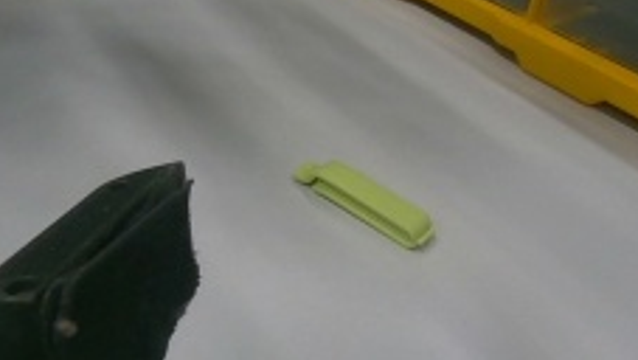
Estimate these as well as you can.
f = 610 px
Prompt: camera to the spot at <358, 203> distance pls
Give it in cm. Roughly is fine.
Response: Approx. 25 centimetres

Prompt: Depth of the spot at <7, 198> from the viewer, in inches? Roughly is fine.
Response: Approx. 10 inches

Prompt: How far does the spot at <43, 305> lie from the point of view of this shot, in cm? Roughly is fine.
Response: Approx. 7 centimetres

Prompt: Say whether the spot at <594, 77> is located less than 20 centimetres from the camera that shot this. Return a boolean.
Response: False

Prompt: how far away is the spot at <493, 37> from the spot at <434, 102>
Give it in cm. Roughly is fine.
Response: Approx. 10 centimetres

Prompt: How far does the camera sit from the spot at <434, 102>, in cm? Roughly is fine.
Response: Approx. 33 centimetres

